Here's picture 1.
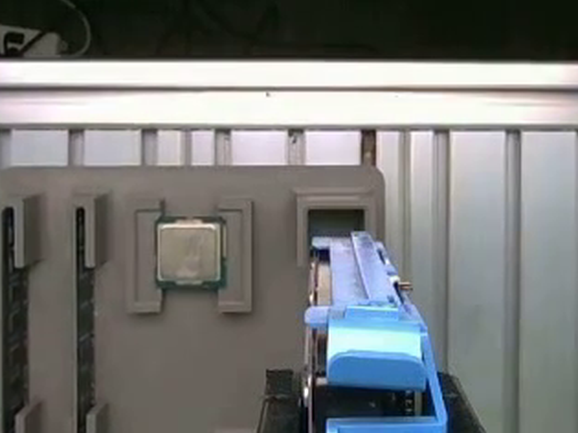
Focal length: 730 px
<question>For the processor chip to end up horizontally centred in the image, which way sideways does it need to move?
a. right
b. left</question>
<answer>a.</answer>
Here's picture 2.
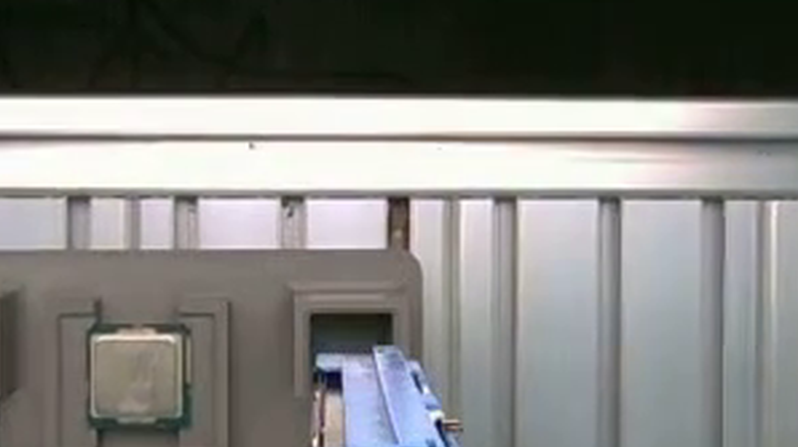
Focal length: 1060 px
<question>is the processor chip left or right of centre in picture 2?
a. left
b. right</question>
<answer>a.</answer>
